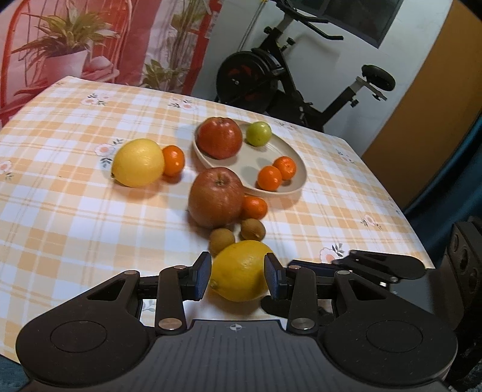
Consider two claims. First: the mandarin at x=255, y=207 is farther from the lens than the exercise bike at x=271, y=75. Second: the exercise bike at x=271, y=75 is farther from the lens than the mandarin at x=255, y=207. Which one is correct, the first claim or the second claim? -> the second claim
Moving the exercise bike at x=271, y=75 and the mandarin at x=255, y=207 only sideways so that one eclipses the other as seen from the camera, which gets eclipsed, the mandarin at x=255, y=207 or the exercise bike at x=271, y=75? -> the exercise bike
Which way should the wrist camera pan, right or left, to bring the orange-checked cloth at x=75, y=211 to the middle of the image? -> left
